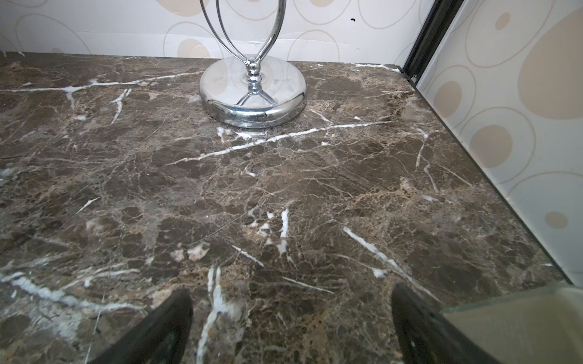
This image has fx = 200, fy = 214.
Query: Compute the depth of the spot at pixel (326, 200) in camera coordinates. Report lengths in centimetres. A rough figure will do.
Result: About 20 centimetres.
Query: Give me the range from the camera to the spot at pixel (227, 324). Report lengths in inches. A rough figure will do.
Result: About 5 inches.
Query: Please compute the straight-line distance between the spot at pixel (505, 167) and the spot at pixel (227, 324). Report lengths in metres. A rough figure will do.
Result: About 0.38 metres.
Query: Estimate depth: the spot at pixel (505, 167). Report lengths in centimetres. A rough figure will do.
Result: About 28 centimetres.
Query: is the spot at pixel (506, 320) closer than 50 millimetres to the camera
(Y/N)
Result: N.
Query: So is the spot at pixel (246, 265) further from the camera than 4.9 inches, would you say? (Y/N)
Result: Y.
